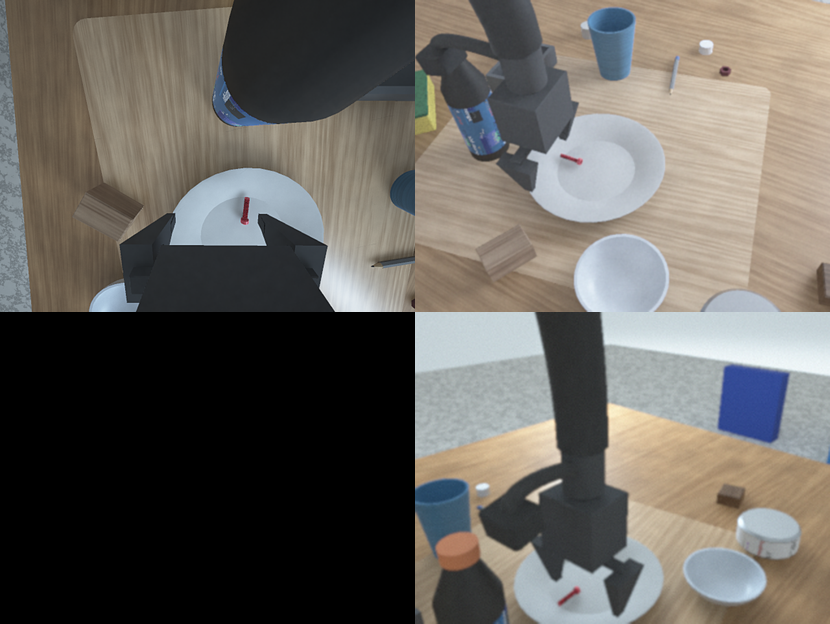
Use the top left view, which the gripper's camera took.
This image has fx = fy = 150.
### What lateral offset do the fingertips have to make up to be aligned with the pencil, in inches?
right 9.2 inches

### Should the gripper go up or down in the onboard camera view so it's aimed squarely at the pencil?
down

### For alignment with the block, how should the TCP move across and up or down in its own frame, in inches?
left 4.3 inches, up 0.1 inches

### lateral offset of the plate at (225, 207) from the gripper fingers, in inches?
right 0.5 inches

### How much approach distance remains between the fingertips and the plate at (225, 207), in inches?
1.4 inches

